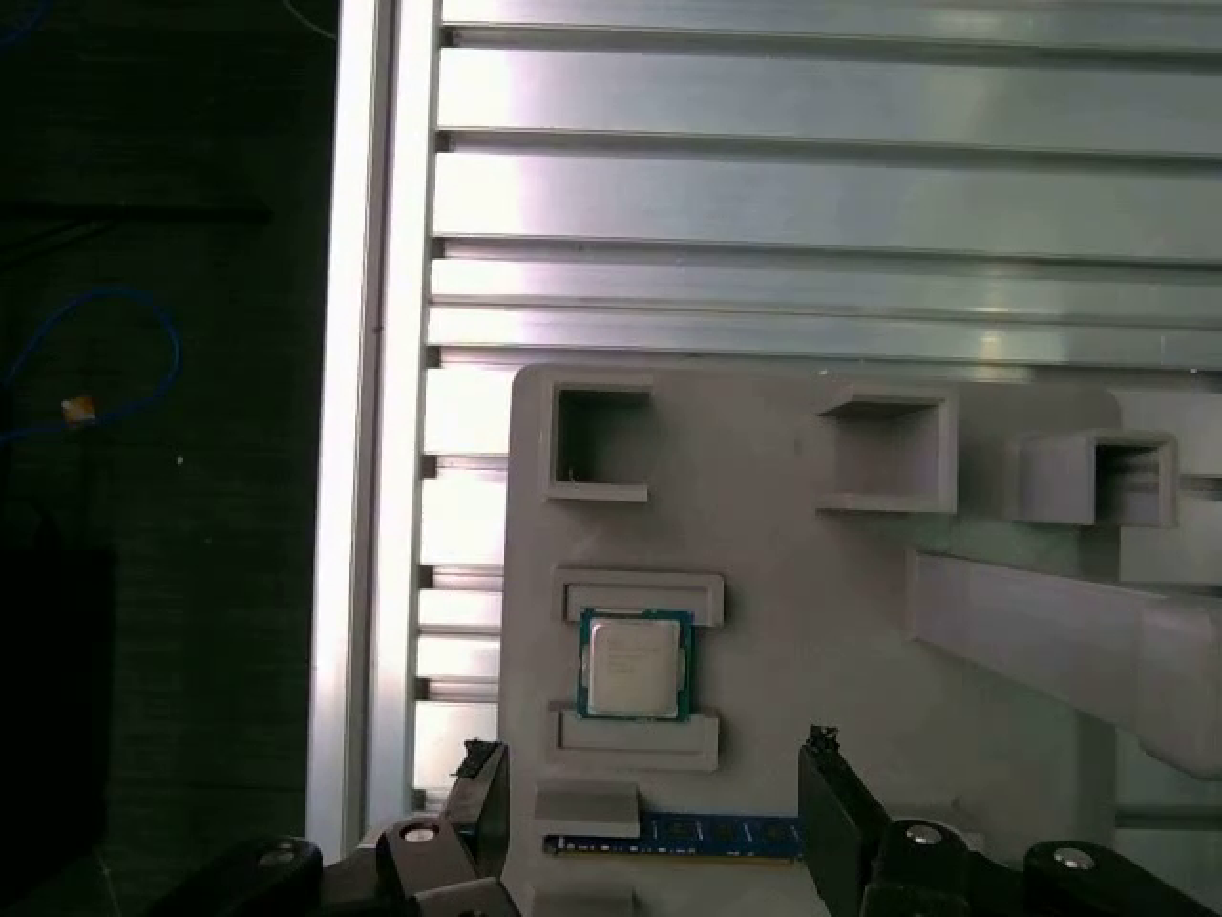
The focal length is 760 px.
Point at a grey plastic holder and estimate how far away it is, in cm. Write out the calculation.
Location: (608, 591)
Edge pixels: (554, 594), (722, 599)
Apparent size = sqrt((722 - 554)^2 + (599 - 594)^2) = 168 px
Physical size: about 5.6 cm
Distance = focal length * physical size / apparent size = 760 * 5.6 / 168 = 25.3 cm
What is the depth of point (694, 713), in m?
0.255
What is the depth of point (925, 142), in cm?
27.9
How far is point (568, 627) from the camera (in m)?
0.262
